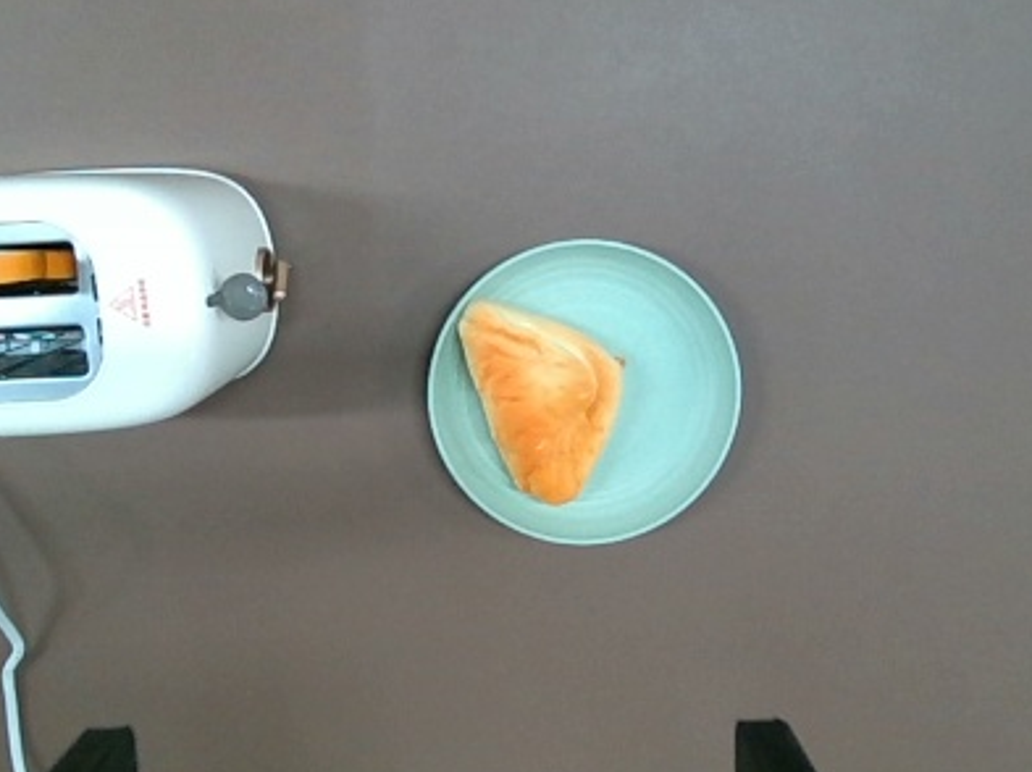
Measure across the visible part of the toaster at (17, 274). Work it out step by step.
True span ≈ 12.9 cm
Edge pixels: (10, 177), (31, 434)
Span in the image = √((31 − 10)² + (434 − 177)²) = 258 px
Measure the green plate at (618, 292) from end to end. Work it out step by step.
True span ≈ 19.8 cm
Edge pixels: (429, 391), (739, 391)
Span in the image = 739 − 429 = 310 px
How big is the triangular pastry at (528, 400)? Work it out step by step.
True span ≈ 9.8 cm
Edge pixels: (470, 372), (607, 438)
Span in the image = √((607 − 470)² + (438 − 372)²) = 152 px
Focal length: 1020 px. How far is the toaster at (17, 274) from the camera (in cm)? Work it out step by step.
Depth = focal length × true span / span in the image = 1020 × 12.9 / 258 = 51.0 cm
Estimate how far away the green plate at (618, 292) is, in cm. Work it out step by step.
Depth = focal length × true span / span in the image = 1020 × 19.8 / 310 = 65.1 cm
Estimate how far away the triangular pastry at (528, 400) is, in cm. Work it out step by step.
Depth = focal length × true span / span in the image = 1020 × 9.8 / 152 = 65.8 cm
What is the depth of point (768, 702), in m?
0.70
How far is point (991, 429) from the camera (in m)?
0.67
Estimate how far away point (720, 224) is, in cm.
64.4
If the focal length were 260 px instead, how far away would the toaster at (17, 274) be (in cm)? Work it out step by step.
Depth = focal length × true span / span in the image = 260 × 12.9 / 258 = 13.0 cm
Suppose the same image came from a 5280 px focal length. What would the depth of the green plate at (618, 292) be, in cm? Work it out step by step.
Depth = focal length × true span / span in the image = 5280 × 19.8 / 310 = 337.2 cm
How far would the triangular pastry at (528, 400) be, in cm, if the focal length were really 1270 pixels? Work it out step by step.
Depth = focal length × true span / span in the image = 1270 × 9.8 / 152 = 81.9 cm
